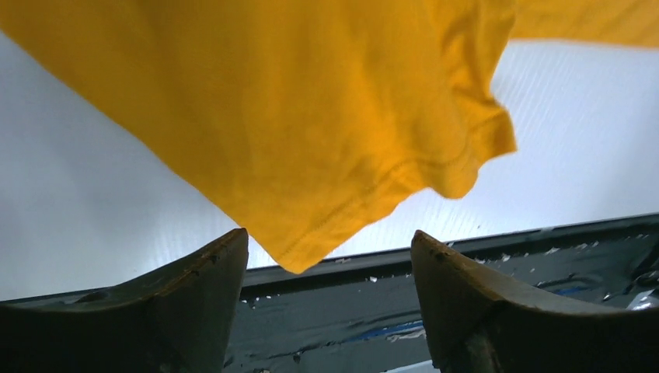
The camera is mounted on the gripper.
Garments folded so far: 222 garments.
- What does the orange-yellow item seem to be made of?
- It seems to be made of soft fabric.
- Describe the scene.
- An orange-yellow piece of fabric lies loosely spread on a white surface, with one corner reaching over a dark edge. Two dark gripper fingers come in from the bottom of the view. Beyond the edge is a dark area with some blue, cable-like strands.
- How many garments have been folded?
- So far, 222 garments have been folded.
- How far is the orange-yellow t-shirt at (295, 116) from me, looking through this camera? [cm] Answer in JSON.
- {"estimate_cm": 15.1}
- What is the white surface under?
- The orange-yellow cloth.
